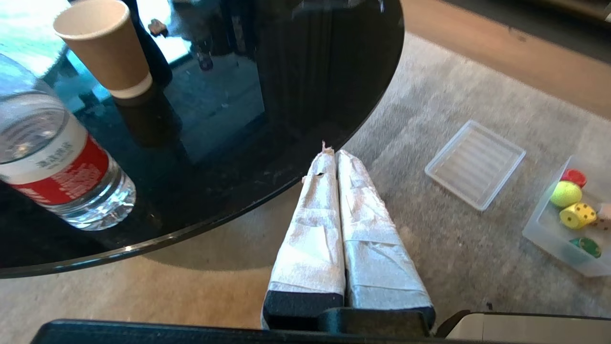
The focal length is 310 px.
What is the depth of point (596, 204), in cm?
81.5
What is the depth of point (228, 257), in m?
0.730
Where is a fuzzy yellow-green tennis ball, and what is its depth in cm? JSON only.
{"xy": [567, 191], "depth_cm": 77.0}
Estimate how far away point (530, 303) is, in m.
0.683
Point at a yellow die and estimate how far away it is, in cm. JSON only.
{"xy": [578, 215], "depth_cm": 74.4}
